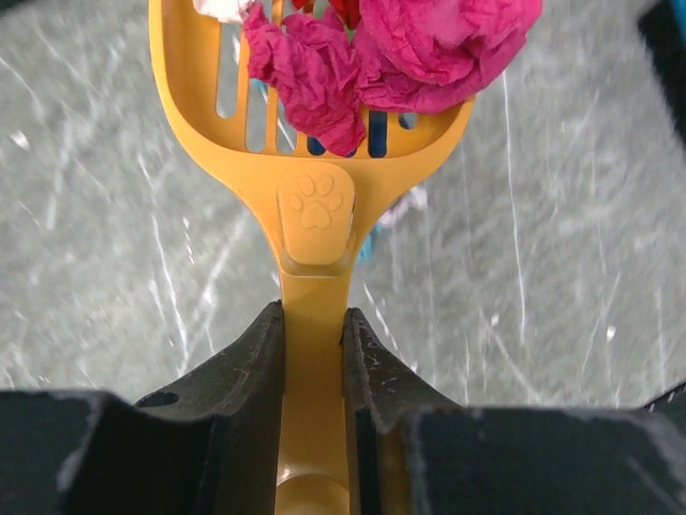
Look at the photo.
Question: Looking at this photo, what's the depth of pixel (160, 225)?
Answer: The depth is 35.6 cm.

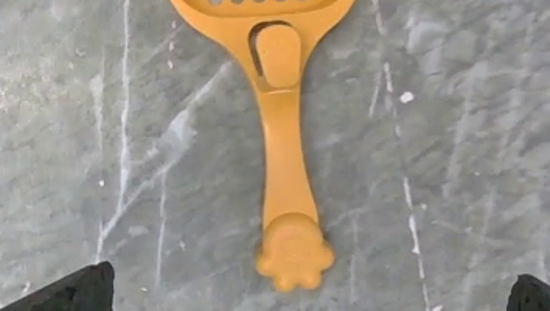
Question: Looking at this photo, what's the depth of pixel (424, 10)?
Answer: The depth is 36.2 cm.

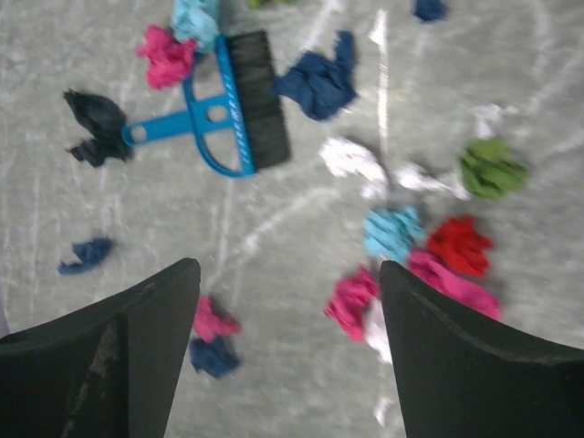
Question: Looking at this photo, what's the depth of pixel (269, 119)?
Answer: The depth is 30.0 cm.

